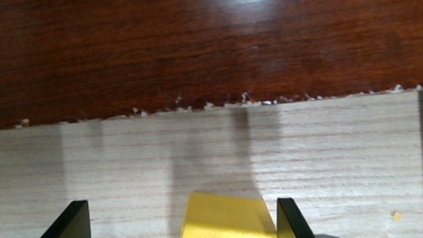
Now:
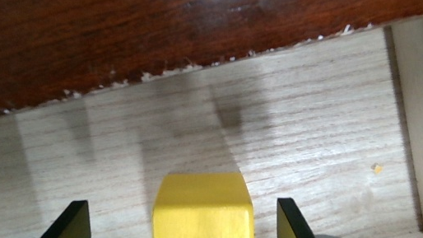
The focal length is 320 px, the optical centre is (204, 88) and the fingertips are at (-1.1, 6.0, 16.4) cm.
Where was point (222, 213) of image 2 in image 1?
out of view
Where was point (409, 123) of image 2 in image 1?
out of view
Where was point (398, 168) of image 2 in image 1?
[417, 218]
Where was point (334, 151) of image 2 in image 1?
[356, 193]
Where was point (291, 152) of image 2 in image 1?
[314, 188]
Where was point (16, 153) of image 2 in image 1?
[54, 151]
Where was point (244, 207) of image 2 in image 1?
[269, 235]
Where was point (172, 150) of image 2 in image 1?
[201, 169]
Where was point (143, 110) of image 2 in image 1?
[179, 128]
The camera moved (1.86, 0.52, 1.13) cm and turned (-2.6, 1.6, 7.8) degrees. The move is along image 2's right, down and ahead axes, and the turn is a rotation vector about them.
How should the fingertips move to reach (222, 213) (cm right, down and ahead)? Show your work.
Match in image 1: out of view, so can't triangulate
Estimated depth ~ 14.9 cm
Right of the camera = (x - centre x) * depth / focal length = (222 - 204) * 14.9 / 320 = 0.8 cm
Down from the camera = (y - centre y) * depth / focal length = (213 - 88) * 14.9 / 320 = 5.8 cm
Offset = (right, down, depth) - fingertips = (0.8, 5.8, 14.9) - (-1.1, 6.0, 16.4) = (1.9, -0.2, -1.5) cm
Between the fingers? yes
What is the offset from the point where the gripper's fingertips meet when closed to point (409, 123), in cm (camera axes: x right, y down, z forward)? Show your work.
Match in image 1: out of view, so can't triangulate
Estimated depth ~ 19.1 cm
Right of the camera ~ 12.4 cm
Down from the camera ~ 2.1 cm
Offset = (right, down, depth) - fingertips = (12.4, 2.1, 19.1) - (-1.1, 6.0, 16.4) = (13.5, -3.9, 2.7) cm
Between the fingers? no
